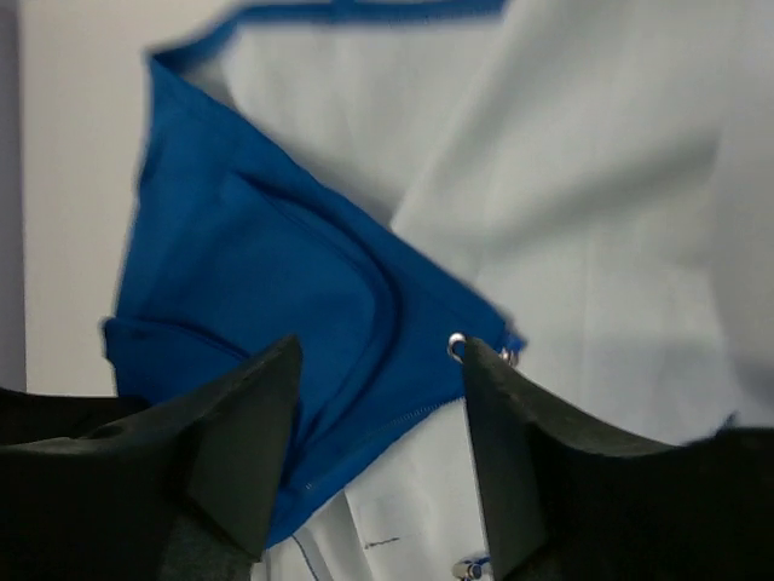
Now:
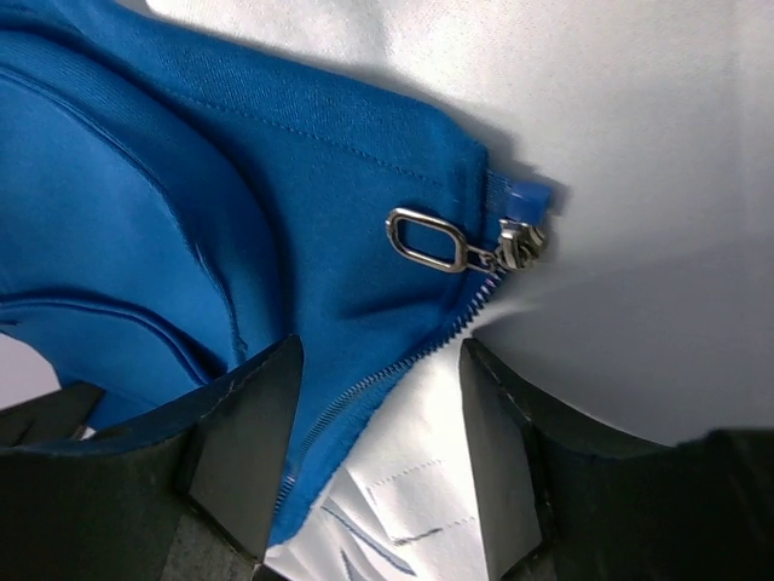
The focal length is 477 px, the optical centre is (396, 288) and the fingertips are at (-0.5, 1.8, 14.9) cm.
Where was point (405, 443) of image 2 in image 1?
[392, 475]
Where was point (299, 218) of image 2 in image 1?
[410, 327]
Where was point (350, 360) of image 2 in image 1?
[397, 405]
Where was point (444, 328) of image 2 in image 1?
[459, 391]
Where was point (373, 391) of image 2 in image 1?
[403, 426]
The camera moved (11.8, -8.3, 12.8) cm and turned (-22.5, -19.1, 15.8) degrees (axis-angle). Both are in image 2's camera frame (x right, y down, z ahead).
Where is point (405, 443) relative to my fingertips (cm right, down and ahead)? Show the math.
Match in image 1: (392, 475)
Lens distortion: small
Without the rotation = (392, 475) rotated by (22.5, 19.1, -15.8) degrees = (578, 257)
Parallax in y = 257 - 443 = -186 px
Pixels from centre = 257 - 288 = -31 px
Depth = (focal length · move down - pixels from centre · move ahead) / parallax = (477 · (-8.3) - (-31) · 12.8) / (-186) = (-3959.1 - (-396.8)) / (-186) = -3562.3 / (-186) = 19.2 cm
Right of the camera = (x - centre x) · depth / focal length = (405 - 396) · 19.2 / 477 = 0.4 cm
Down from the camera = (y - centre y) · depth / focal length = (443 - 288) · 19.2 / 477 = 6.2 cm
From the fingertips = (right, down, depth) - fingertips = (0.4, 6.2, 19.2) - (-0.5, 1.8, 14.9) = (0.9, 4.4, 4.3) cm
If I closed now, would that point be between the fingertips? no
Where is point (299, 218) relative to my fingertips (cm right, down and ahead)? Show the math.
Match in image 1: (410, 327)
Lens distortion: small
Without the rotation = (410, 327) rotated by (22.5, 19.1, -15.8) degrees = (566, 101)
Parallax in x = 566 - 299 = 267 px
Pixels from centre = 566 - 396 = 170 px
Depth = (focal length · move right - pixels from centre · move ahead) / parallax = (477 · 11.8 - 170 · 12.8) / 267 = (5628.6 - 2176) / 267 = 3452.6 / 267 = 12.9 cm
Right of the camera = (x - centre x) · depth / focal length = (299 - 396) · 12.9 / 477 = -2.6 cm
Down from the camera = (y - centre y) · depth / focal length = (218 - 288) · 12.9 / 477 = -1.9 cm
From the fingertips = (right, down, depth) - fingertips = (-2.6, -1.9, 12.9) - (-0.5, 1.8, 14.9) = (-2.1, -3.7, -2.0) cm
If I closed now, would that point be between the fingertips? no
